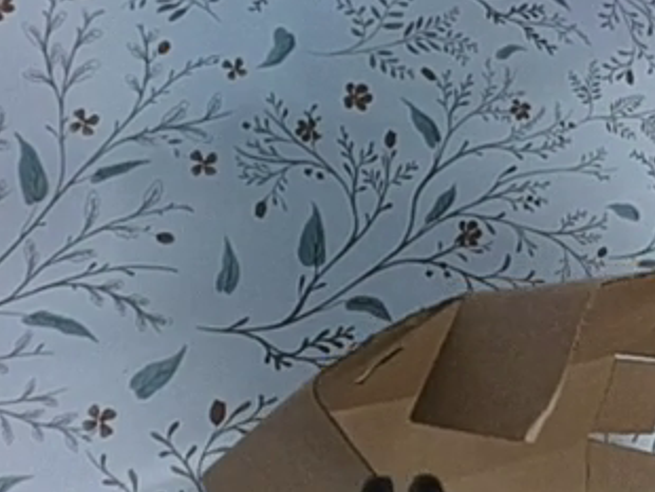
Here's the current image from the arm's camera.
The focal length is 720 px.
I'd like the distance from the camera to point 229,296. Use cm. A rough figure will do. Tell me briefly.
Answer: Looks like 34 cm.
Need depth of point 626,22 from the camera. Use cm. A rough figure will do. Tell me briefly.
Answer: 46 cm from the camera.
What distance separates point 282,26 from the camera, in cm? A rough figure will do. Tell me briefly.
Answer: About 38 cm.
Which of these two is further from the camera: point 218,30, point 20,410? Answer in a sentence.
Answer: Point 218,30 is deeper.
What's the range from the camera to point 550,349, in cm? A rough figure will do. Tell me briefly.
Answer: Somewhere near 16 cm.
Point 320,3: less than 20 cm from camera? (yes/no)
Answer: no
